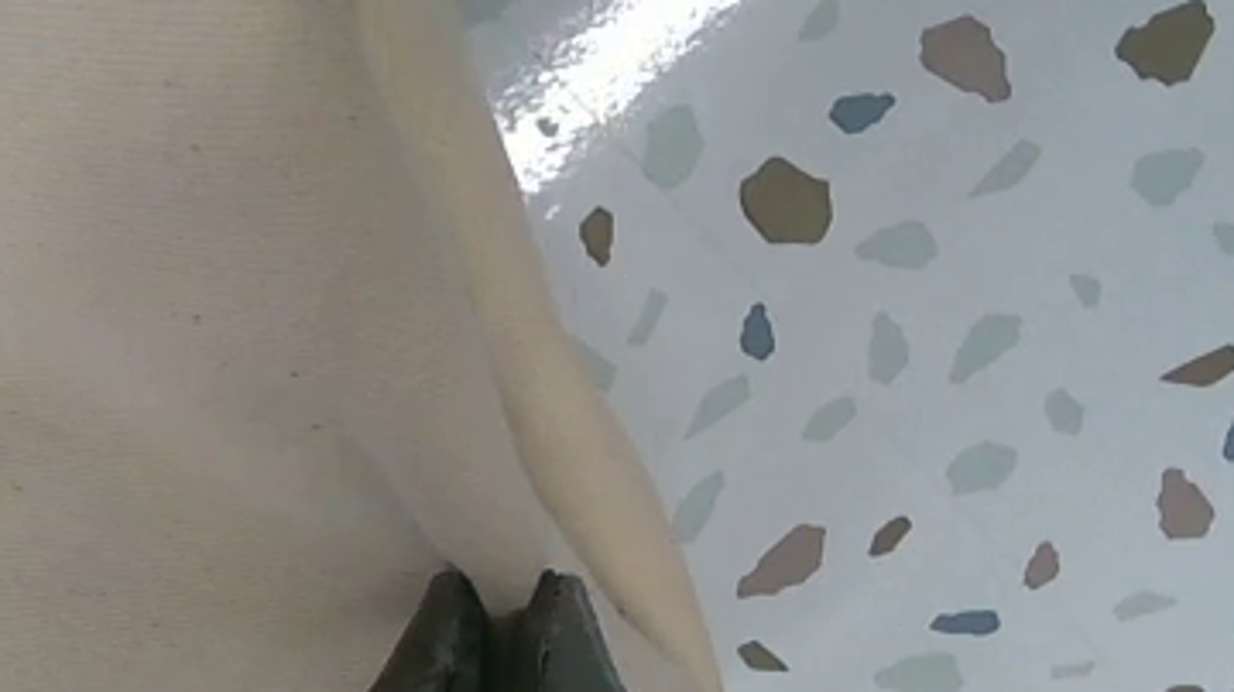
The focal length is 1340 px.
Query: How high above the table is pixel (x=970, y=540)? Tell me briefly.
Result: Measured up from the table, pixel (x=970, y=540) is at 0.0 cm.
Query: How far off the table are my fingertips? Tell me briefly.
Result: The fingertips are 9.1 cm off the table.
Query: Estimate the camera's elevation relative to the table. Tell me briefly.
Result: The lens's height over the table is 21.8 cm.
